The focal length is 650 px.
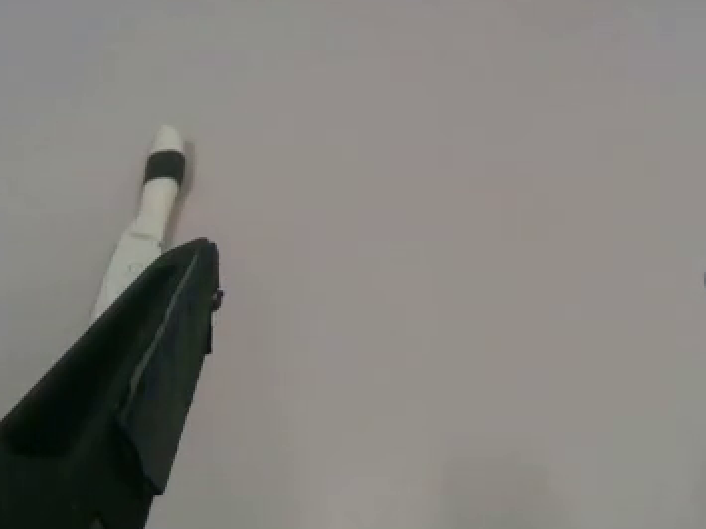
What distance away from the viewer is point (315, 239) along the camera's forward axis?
394mm

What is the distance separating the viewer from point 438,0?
588 millimetres

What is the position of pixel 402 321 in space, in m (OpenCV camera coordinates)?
(0.027, 0.031, 0.351)

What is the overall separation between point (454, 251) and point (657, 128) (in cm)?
20.0

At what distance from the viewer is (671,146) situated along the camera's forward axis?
0.44 m

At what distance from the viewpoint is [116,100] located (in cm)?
49.4

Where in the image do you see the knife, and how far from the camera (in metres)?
(144,211), 0.402 metres

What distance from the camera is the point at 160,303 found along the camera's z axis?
0.361 feet

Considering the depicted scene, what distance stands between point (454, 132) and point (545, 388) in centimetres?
21.2

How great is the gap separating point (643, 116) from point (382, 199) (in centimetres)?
21.4

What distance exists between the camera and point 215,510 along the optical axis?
0.29m

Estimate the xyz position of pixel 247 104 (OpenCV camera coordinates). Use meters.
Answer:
(-0.076, -0.117, 0.489)

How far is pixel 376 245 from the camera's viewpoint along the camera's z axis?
38.9 cm

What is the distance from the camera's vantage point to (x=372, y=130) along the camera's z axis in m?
0.46

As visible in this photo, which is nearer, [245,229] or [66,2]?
[245,229]

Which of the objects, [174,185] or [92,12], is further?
[92,12]

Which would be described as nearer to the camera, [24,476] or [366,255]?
[24,476]

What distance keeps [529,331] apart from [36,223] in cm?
29.7
